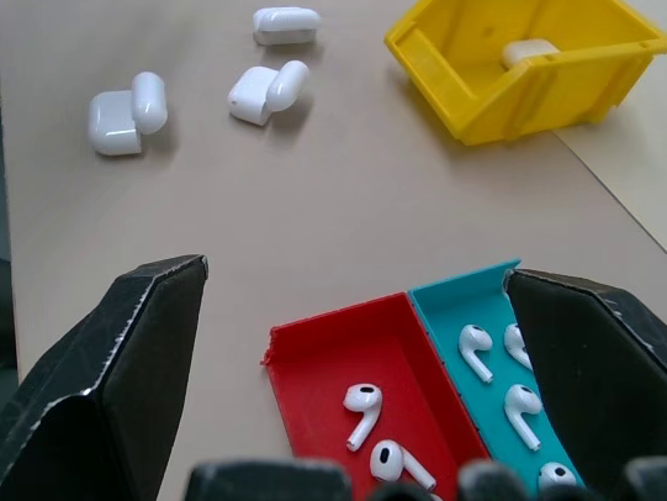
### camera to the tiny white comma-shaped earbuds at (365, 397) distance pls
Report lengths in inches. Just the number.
8.8

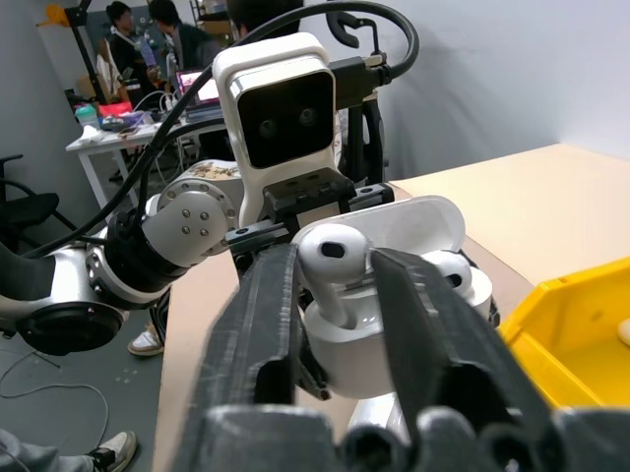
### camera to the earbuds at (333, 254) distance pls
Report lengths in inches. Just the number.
4.1

